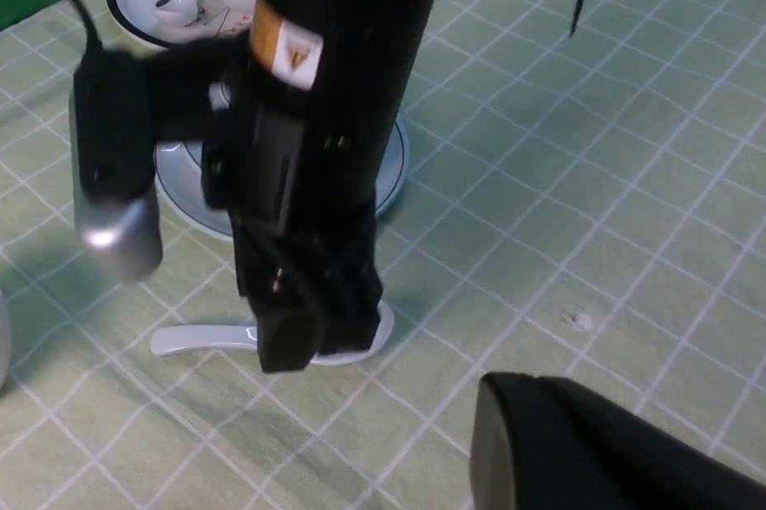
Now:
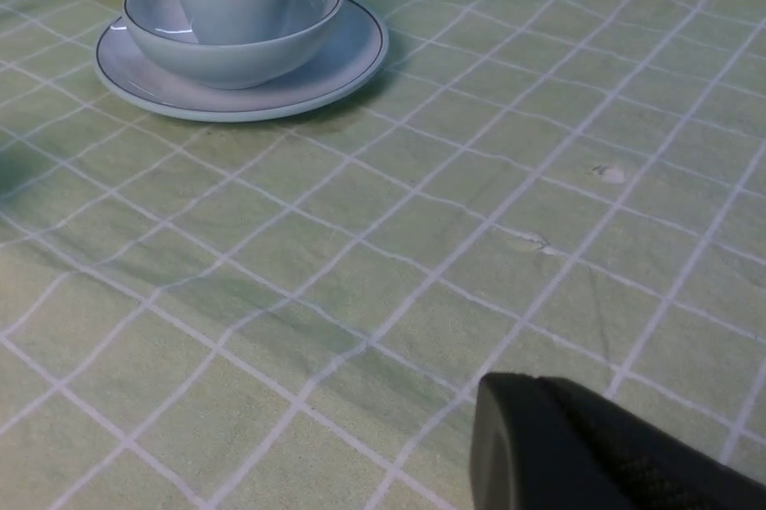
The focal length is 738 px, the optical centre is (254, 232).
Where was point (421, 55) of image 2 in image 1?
[438, 162]
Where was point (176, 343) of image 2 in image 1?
[228, 478]
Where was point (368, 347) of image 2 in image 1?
[373, 492]
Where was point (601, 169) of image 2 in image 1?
[574, 315]
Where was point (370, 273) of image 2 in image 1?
[378, 415]
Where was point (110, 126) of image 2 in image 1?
[168, 233]
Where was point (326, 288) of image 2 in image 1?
[343, 428]
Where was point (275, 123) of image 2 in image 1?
hidden
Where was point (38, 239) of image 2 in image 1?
[116, 361]
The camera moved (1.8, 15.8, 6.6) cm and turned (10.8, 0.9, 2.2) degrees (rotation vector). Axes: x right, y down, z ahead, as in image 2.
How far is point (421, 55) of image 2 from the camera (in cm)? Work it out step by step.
Same point in image 1: (438, 162)
Lens distortion: small
Corrected for the turn = (438, 162) rotated by (-10.8, -0.9, -2.2) degrees = (425, 295)
Disparity in y = 295 - 55 = 240 px
Pixels from centre = 295 - 232 = 63 px
Depth = (focal length * move down - pixels from centre * move ahead) / disparity = (738 * 15.8 - 63 * 6.6) / 240 = (11660.4 - 415.8) / 240 = 11244.6 / 240 = 46.9 cm
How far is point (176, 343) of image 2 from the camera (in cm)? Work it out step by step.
Same point in image 1: (228, 478)
Lens distortion: small
Corrected for the turn = (228, 478) rotated by (-10.8, -0.9, -2.2) degrees = (227, 646)
Disparity in y = 646 - 343 = 303 px
Pixels from centre = 646 - 232 = 414 px
Depth = (focal length * move down - pixels from centre * move ahead) / disparity = (738 * 15.8 - 414 * 6.6) / 303 = (11660.4 - 2732.4) / 303 = 8928 / 303 = 29.5 cm
